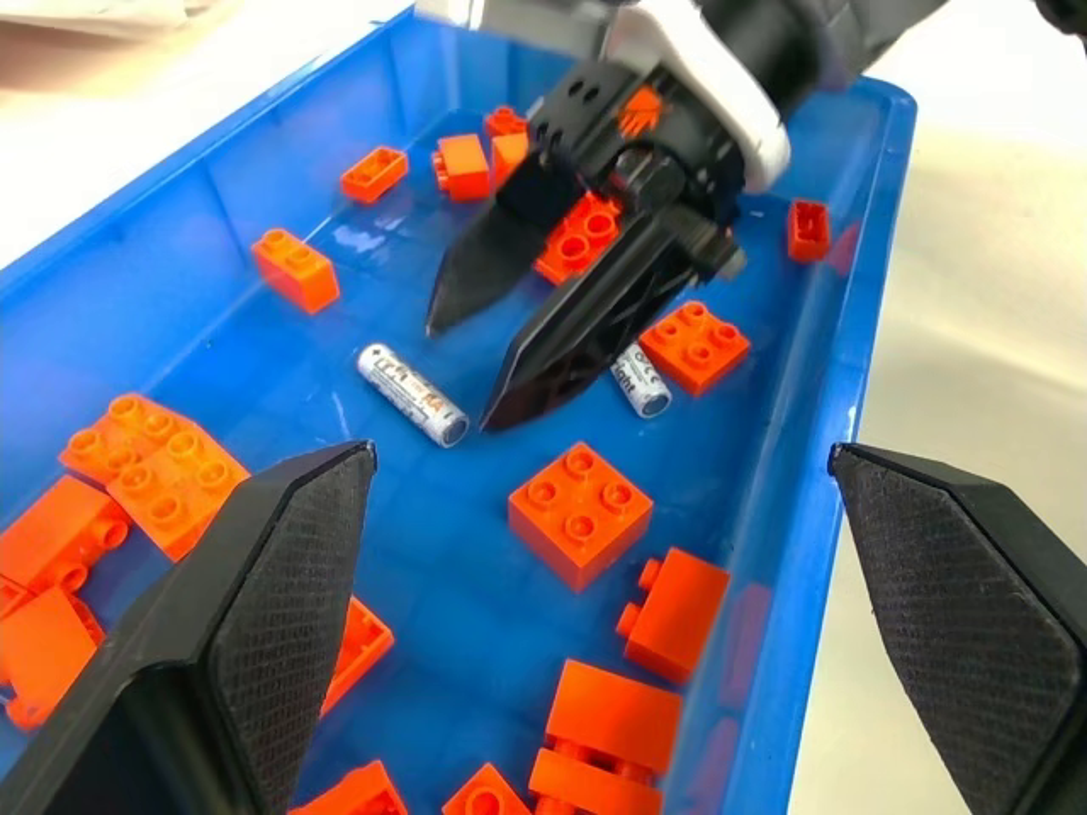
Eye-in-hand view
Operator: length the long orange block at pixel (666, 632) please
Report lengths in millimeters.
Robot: 32 millimeters
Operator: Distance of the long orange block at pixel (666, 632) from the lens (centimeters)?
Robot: 17.2 centimeters
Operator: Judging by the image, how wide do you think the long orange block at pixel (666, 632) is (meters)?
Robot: 0.018 meters
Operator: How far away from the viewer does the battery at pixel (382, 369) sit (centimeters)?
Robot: 23.3 centimeters
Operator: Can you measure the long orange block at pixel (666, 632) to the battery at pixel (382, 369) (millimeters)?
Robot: 128 millimeters
